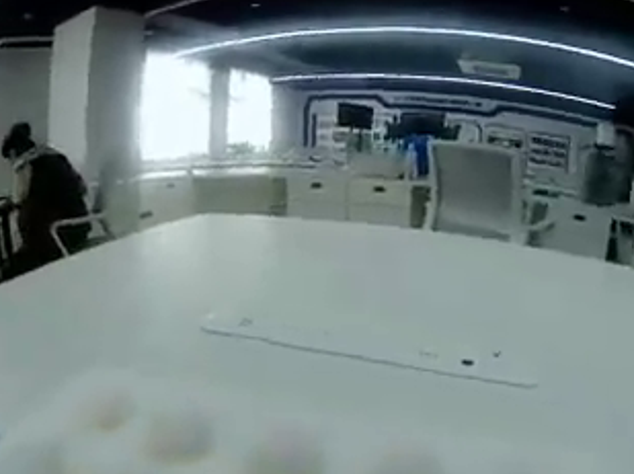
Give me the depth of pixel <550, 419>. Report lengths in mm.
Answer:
Depth: 231 mm.
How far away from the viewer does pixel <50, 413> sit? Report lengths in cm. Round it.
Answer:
Close to 19 cm.
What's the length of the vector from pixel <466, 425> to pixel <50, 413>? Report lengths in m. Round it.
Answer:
Roughly 0.24 m in a straight line.
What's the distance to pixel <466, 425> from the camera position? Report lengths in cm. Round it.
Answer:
I'd say 23 cm.
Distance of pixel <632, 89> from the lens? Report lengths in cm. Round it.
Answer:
Roughly 482 cm.
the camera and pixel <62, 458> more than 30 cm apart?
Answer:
No
